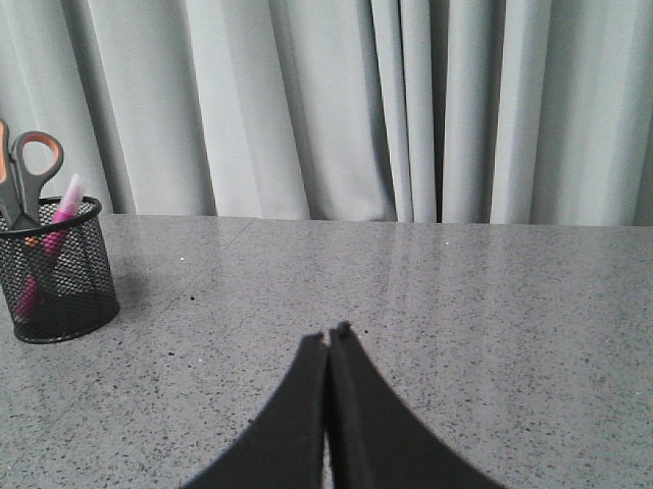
How far away does the surface at column 292, row 438 sit from the point where this was shot? A rough figure will do.

around 7 centimeters

What's the camera-distance offset of the surface at column 361, row 67 beyond the surface at column 455, row 359? A rough figure will do.

around 25 centimeters

How far is the surface at column 348, row 305 from where the picture was taken? A rough figure will do.

around 44 centimeters

I want to know how far the surface at column 558, row 57 is from the camera. A rough figure will do.

around 56 centimeters

Give me the depth of the surface at column 230, row 234. A rough figure will do.

around 61 centimeters

Please report the distance between the lens and the surface at column 385, row 419. A rough figure will do.

around 8 centimeters

Not the pixel distance, the real one: how far is the surface at column 455, row 359 from the surface at column 348, row 305? A rough figure will do.

around 11 centimeters

Estimate the true distance between the surface at column 230, row 234 and the surface at column 292, row 438. A rough figure will do.

around 56 centimeters

